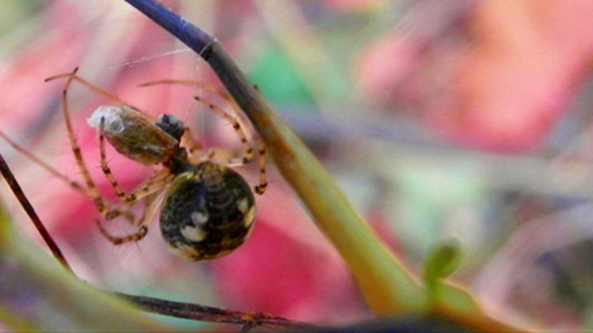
Please tell me the depth of the spider @ (173,180) as seen from the camera. [cm] A rough figure will do. Leave out the unit. 8
